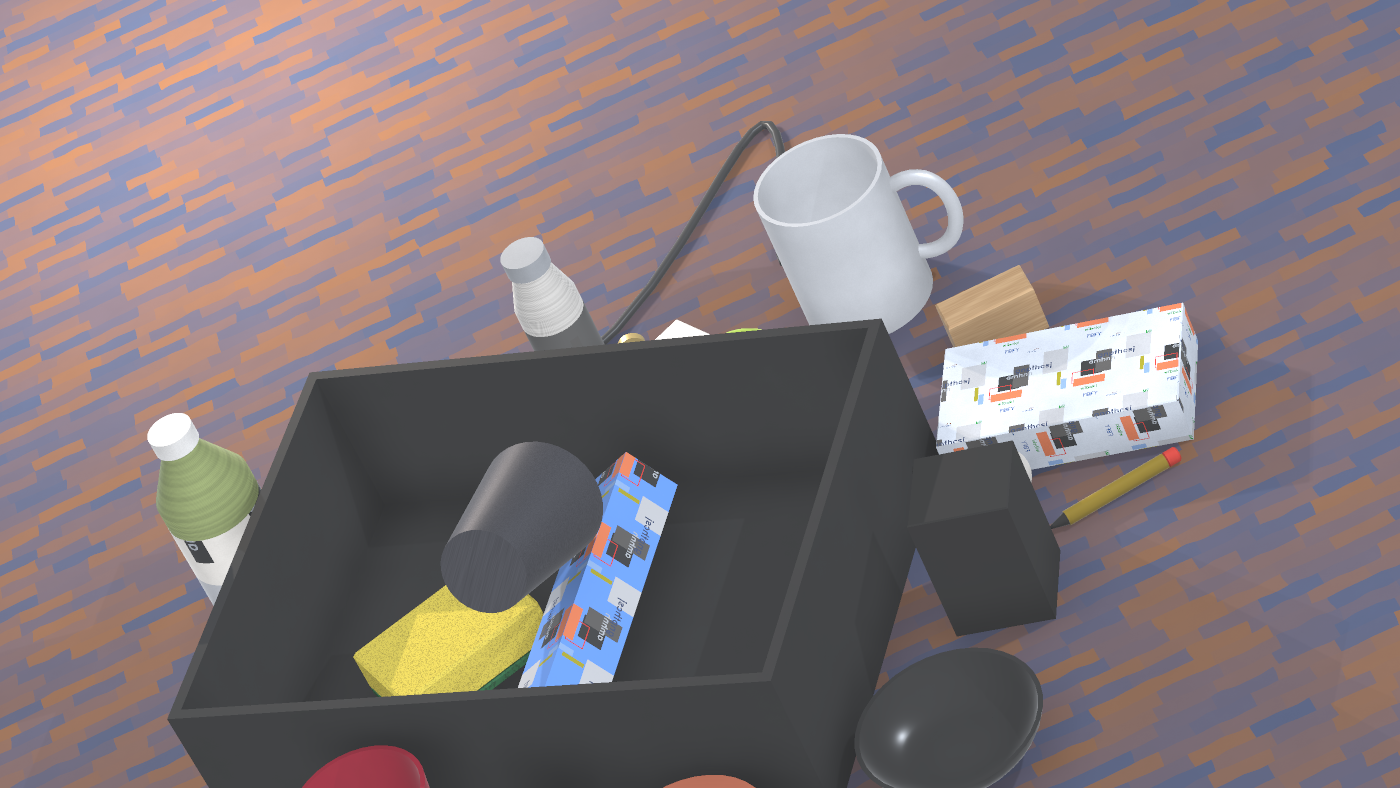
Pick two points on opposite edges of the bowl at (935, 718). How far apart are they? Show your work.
Actual span ≈ 10.9 cm
Endpoints: (860, 718), (1040, 718)
Span in pixels = 1040 − 860 = 180 px
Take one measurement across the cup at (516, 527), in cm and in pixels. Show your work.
Actual span ≈ 7.0 cm
Endpoints: (477, 488), (557, 568)
Span in pixels = √((557 − 477)² + (568 − 488)²) = 113 px
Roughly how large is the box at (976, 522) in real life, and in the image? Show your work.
Actual span ≈ 11.3 cm
Endpoints: (946, 453), (1020, 624)
Span in pixels = √((1020 − 946)² + (624 − 453)²) = 186 px
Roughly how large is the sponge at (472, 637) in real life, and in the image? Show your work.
Actual span ≈ 10.8 cm
Endpoints: (367, 644), (536, 633)
Span in pixels = √((536 − 367)² + (644 − 633)²) = 169 px
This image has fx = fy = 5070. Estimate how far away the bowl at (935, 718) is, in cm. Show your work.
Depth = focal length × actual span / span in pixels = 5070 × 10.9 / 180 = 307.0 cm
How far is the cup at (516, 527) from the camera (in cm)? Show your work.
Depth = focal length × actual span / span in pixels = 5070 × 7.0 / 113 = 314.1 cm
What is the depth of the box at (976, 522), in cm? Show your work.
Depth = focal length × actual span / span in pixels = 5070 × 11.3 / 186 = 308.0 cm
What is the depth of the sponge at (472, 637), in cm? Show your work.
Depth = focal length × actual span / span in pixels = 5070 × 10.8 / 169 = 324.0 cm
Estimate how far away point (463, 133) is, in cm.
361.6
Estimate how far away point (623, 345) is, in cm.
318.1
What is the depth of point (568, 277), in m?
3.452
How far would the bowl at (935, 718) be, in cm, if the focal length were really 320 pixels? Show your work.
Depth = focal length × actual span / span in pixels = 320 × 10.9 / 180 = 19.4 cm
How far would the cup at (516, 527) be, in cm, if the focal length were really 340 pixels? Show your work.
Depth = focal length × actual span / span in pixels = 340 × 7.0 / 113 = 21.1 cm
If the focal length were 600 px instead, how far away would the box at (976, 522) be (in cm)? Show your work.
Depth = focal length × actual span / span in pixels = 600 × 11.3 / 186 = 36.5 cm
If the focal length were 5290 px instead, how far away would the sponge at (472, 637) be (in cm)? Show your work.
Depth = focal length × actual span / span in pixels = 5290 × 10.8 / 169 = 338.1 cm
